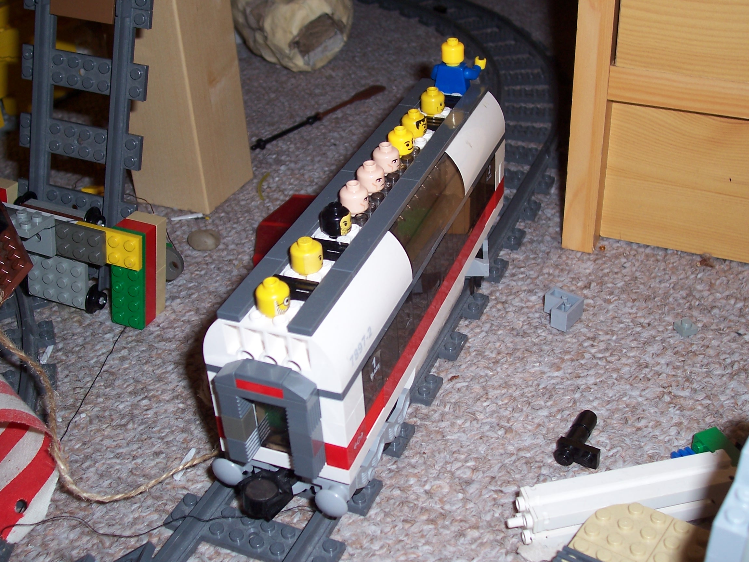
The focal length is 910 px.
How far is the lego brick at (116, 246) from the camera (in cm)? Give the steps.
Edges: (77, 223), (142, 240)
Real span: about 3.0 cm
Apparent span = sqrt((142 - 77)^2 + (240 - 223)^2) = 67 px
Depth = focal length * real span / apparent span = 910 * 3.0 / 67 = 40.7 cm
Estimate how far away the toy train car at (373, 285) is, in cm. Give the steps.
Edges: (478, 81), (267, 475)
Real span: about 18.0 cm
Apparent span = sqrt((478 - 267)^2 + (475 - 81)^2) = 447 px
Depth = focal length * real span / apparent span = 910 * 18.0 / 447 = 36.6 cm
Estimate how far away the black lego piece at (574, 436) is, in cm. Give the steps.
Edges: (587, 409), (587, 467)
Real span: about 2.3 cm
Apparent span = 467 - 409 = 58 px
Depth = focal length * real span / apparent span = 910 * 2.3 / 58 = 36.1 cm
